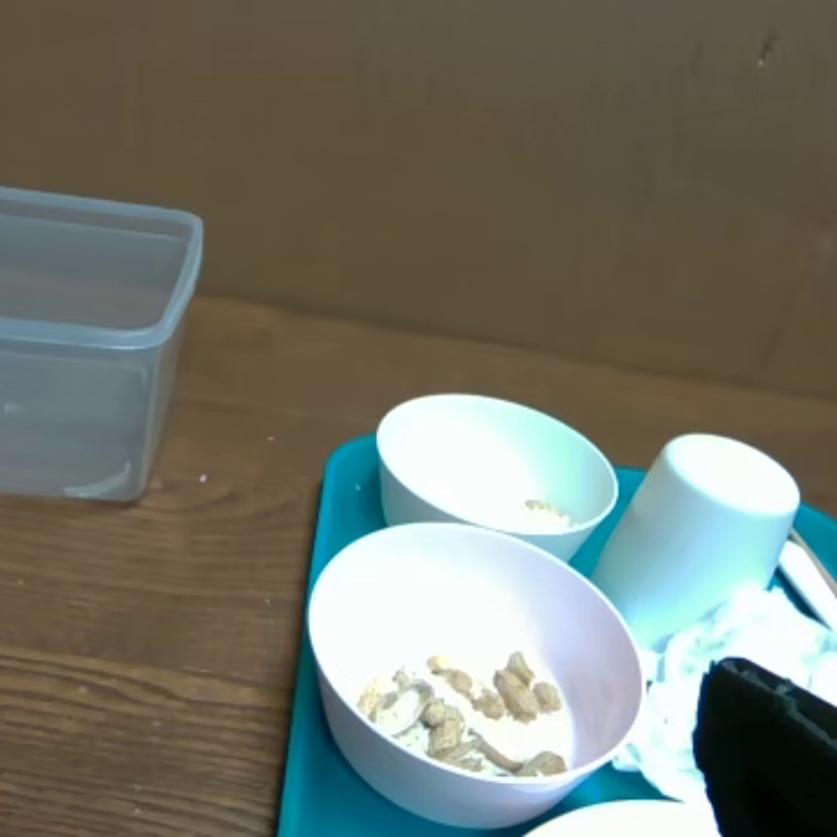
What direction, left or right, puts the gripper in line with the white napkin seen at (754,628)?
right
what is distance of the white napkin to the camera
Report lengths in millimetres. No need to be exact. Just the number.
304
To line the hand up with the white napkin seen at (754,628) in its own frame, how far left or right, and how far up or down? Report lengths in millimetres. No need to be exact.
right by 168 / down by 138
